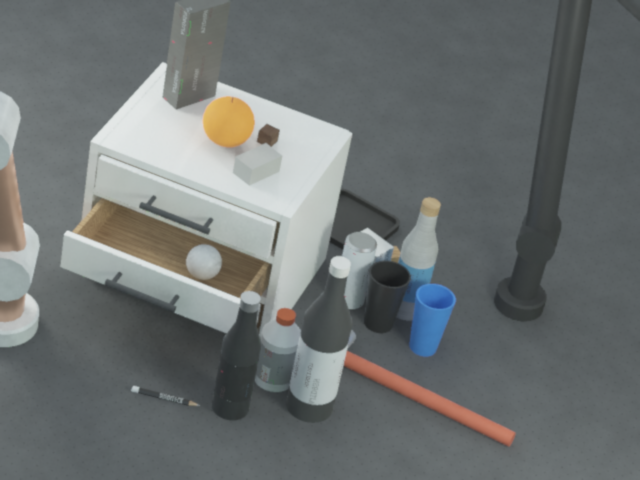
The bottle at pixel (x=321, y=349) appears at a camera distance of 10.4 ft.
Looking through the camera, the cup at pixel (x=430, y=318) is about 11.1 ft away.
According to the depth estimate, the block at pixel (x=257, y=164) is 10.7 ft from the camera.
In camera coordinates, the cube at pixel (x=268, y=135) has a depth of 11.0 ft.
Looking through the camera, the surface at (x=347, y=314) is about 10.4 ft away.
